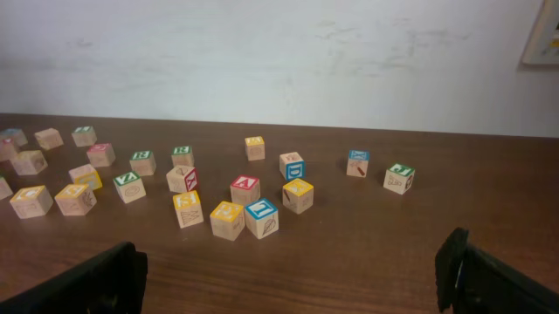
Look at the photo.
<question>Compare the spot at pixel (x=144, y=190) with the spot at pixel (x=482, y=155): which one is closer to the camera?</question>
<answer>The spot at pixel (x=144, y=190).</answer>
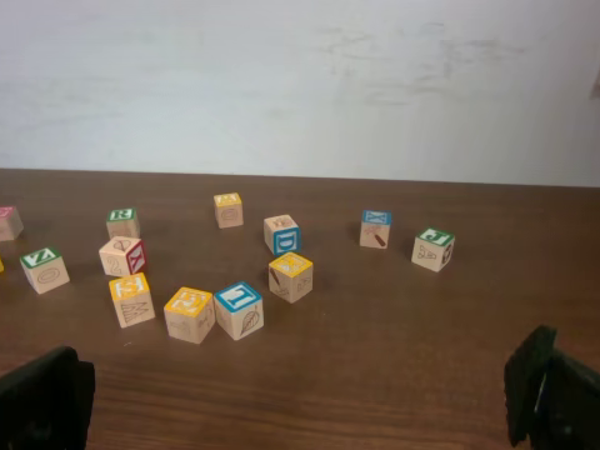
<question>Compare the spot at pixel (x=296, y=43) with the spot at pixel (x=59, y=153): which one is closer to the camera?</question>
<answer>The spot at pixel (x=296, y=43).</answer>
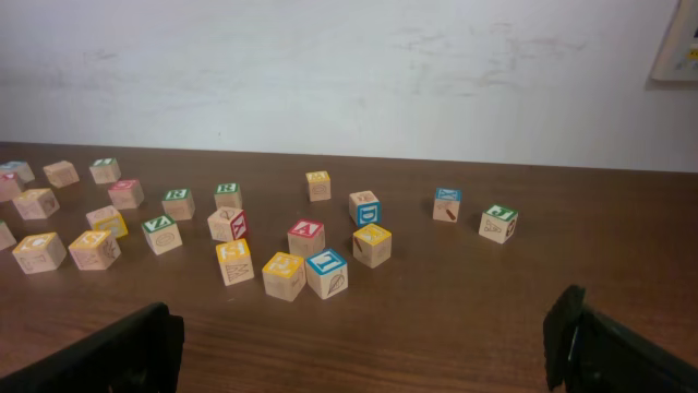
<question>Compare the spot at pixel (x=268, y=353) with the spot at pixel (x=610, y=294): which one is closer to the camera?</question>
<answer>The spot at pixel (x=268, y=353).</answer>
